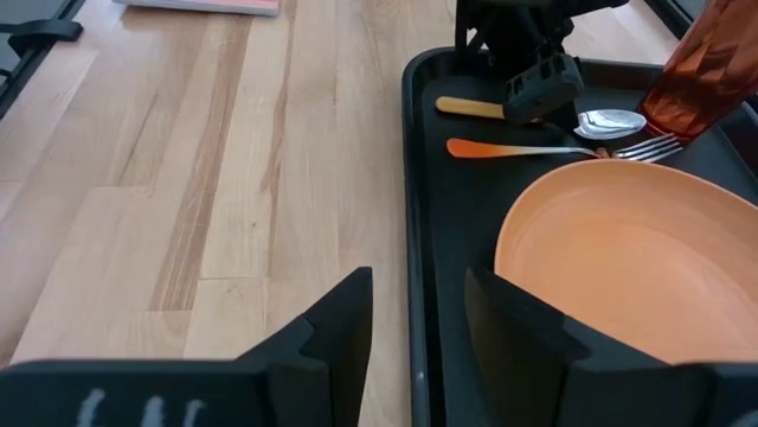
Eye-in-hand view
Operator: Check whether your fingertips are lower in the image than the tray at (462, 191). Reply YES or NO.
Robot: YES.
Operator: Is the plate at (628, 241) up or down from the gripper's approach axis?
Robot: Down.
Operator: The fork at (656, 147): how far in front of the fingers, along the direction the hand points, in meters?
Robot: Around 0.265 meters.
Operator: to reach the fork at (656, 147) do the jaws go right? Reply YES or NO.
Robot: YES.
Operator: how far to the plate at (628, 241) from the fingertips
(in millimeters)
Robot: Around 256 millimeters.
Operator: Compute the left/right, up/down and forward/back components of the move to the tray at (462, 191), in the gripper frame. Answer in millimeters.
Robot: 53 millimeters right, 35 millimeters down, 203 millimeters forward.
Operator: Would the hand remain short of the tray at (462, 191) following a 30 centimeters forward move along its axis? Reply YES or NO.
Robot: NO.
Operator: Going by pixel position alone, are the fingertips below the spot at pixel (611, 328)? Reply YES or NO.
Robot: NO.
